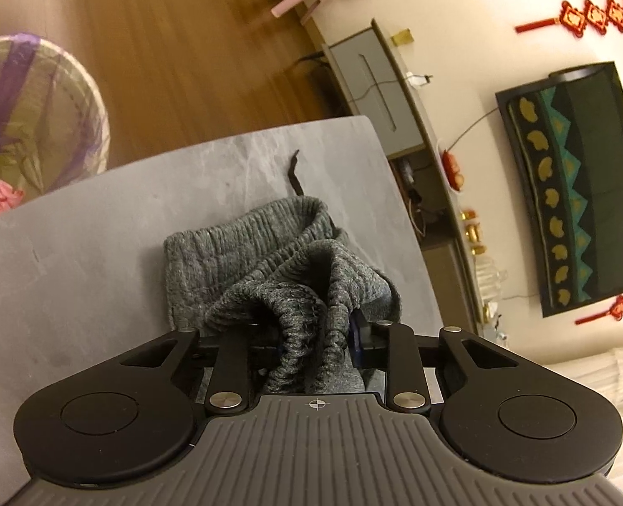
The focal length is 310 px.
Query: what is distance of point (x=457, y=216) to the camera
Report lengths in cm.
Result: About 145.4 centimetres.
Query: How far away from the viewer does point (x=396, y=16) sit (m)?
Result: About 1.379 metres.
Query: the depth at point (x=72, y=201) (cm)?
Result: About 10.7 centimetres.
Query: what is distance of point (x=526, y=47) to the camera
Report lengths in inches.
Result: About 44.7 inches.
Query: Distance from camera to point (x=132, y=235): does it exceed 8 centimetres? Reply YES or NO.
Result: YES.
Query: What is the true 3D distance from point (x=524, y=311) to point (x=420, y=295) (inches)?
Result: About 72.0 inches.
